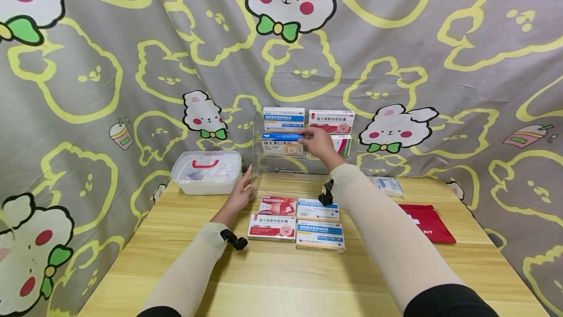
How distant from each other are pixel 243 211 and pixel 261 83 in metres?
0.433

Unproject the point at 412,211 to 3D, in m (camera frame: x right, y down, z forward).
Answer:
(0.384, 0.171, 0.600)

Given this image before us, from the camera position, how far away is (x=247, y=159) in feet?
2.524

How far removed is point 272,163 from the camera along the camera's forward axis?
802mm

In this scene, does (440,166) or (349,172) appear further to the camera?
(440,166)

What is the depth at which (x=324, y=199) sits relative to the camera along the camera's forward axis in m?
0.458

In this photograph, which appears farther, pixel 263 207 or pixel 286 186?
pixel 286 186

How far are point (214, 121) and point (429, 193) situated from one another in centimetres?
75.6

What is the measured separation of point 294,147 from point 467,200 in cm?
56.7

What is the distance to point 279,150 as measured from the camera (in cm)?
64.0

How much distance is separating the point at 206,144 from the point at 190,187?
18.7 centimetres

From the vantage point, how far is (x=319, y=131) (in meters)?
0.525

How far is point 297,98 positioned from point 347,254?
19.38 inches

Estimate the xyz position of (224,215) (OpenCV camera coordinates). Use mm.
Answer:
(-149, 164, 535)

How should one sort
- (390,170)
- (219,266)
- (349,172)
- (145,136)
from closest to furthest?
(349,172) < (219,266) < (145,136) < (390,170)

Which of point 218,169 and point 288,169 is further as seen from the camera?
point 288,169

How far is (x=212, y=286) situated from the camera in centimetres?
48.5

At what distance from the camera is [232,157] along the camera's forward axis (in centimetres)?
71.3

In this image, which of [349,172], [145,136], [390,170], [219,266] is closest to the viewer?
[349,172]

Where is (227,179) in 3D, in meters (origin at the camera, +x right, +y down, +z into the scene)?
(-0.172, 0.070, 0.652)

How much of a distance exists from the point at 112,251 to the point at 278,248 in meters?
0.424

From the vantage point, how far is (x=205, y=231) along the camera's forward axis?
475mm

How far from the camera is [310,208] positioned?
0.624m
